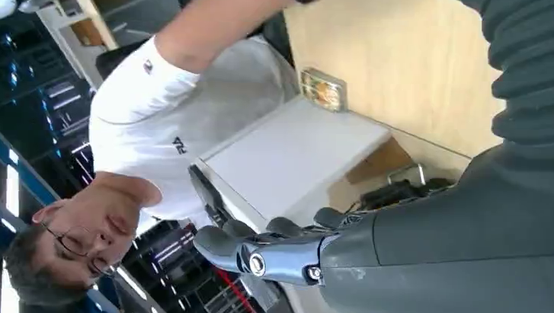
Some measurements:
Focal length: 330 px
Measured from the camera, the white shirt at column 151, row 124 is 61 centimeters away.
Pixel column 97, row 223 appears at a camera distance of 58 centimeters.
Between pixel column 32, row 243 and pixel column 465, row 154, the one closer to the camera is pixel column 465, row 154.
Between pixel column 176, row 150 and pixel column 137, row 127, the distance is 8 centimeters.
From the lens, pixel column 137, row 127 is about 60 centimeters away.
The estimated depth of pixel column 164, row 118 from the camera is 61 centimeters.
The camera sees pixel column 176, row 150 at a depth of 64 centimeters.
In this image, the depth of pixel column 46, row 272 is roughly 53 centimeters.
